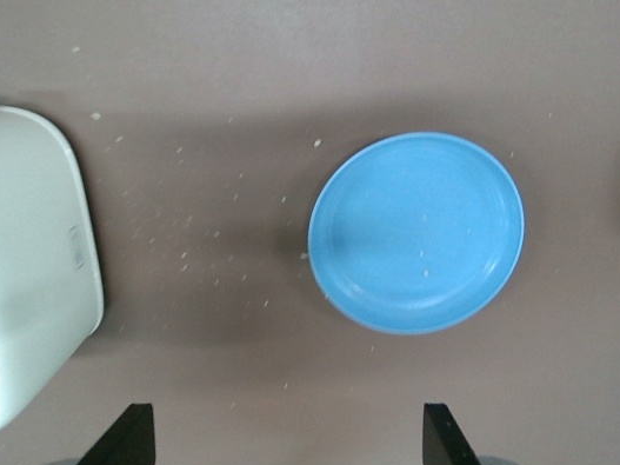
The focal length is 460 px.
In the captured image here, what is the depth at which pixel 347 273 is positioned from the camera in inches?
17.65

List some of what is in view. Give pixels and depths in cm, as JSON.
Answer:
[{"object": "white appliance", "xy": [5, 270], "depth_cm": 31.2}, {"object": "blue plate", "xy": [417, 230], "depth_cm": 43.6}]

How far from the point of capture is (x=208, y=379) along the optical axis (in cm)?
50.8

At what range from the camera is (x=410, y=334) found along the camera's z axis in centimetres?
48.4

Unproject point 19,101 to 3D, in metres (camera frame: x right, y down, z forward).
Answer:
(-0.253, -0.113, 0.401)

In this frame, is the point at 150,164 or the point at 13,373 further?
the point at 150,164

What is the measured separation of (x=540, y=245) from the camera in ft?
1.456

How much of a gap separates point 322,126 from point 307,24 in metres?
0.084

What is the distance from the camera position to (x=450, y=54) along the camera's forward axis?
1.255 ft

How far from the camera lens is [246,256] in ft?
1.485

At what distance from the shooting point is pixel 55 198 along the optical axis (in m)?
0.375

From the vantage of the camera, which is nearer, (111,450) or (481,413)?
(111,450)

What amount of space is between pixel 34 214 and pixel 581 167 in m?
0.467

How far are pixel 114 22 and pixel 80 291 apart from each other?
0.759 feet

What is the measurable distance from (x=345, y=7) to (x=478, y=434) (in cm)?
48.6

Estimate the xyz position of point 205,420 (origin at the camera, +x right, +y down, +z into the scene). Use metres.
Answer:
(-0.123, 0.221, 0.531)

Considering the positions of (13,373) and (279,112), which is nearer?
(13,373)

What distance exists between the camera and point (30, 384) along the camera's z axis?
344 millimetres
